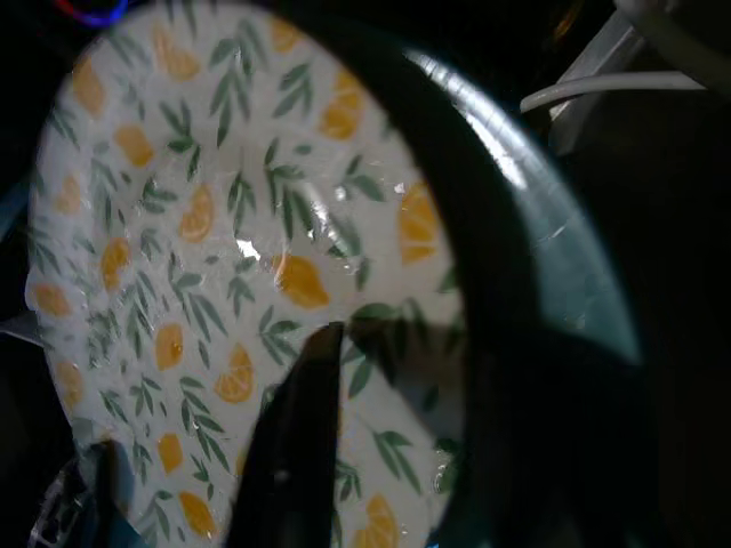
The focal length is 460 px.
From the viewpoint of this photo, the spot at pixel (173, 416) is 169 millimeters away.
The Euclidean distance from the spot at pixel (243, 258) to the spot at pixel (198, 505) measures 103 millimeters.
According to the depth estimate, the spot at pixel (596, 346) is 95 millimeters from the camera.
